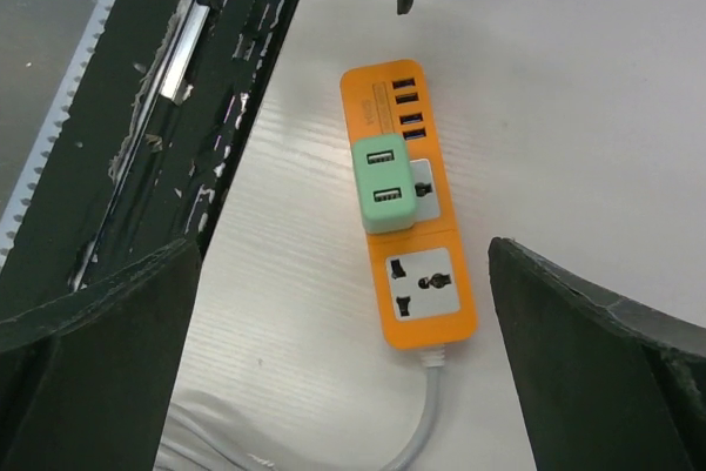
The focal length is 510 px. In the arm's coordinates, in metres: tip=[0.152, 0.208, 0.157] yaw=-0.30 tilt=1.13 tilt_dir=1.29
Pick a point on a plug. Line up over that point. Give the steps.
Plug: at (381, 166)
Going straight down, the gripper lands at: (356, 282)
Error right in the image ≈ 0.014 m
Error up in the image ≈ 0.047 m
Image right, in the arm's axes = (cos(yaw), sin(yaw)) = (cos(-0.30), sin(-0.30)) = (0.955, -0.296)
Image up, in the arm's axes = (-sin(yaw), cos(yaw)) = (0.296, 0.955)
Move = error right * image right + error up * image up = 0.014 * (0.955, -0.296) + 0.047 * (0.296, 0.955) = (0.027, 0.041) m
Target = tip + move = (0.152, 0.208) + (0.027, 0.041) = (0.179, 0.249) m
Distance to move = sqrt(0.027^2 + 0.041^2) = 0.049 m
Lined up to begin with (within 0.02 m)? 0.049 >= 0.02, so no
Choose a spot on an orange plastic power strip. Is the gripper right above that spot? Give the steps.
Orange plastic power strip: at (423, 301)
Going straight down, the gripper lands at: (356, 282)
Error right in the image ≈ 0.035 m
Error up in the image ≈ -0.012 m
Image right, in the arm's axes = (cos(yaw), sin(yaw)) = (cos(-0.30), sin(-0.30)) = (0.955, -0.296)
Image up, in the arm's axes = (-sin(yaw), cos(yaw)) = (0.296, 0.955)
Move = error right * image right + error up * image up = 0.035 * (0.955, -0.296) + (-0.012) * (0.296, 0.955) = (0.030, -0.022) m
Target = tip + move = (0.152, 0.208) + (0.030, -0.022) = (0.182, 0.186) m
Distance to move = sqrt(0.030^2 + (-0.022)^2) = 0.037 m
Lined up (within 0.02 m)? 0.037 >= 0.02, so no
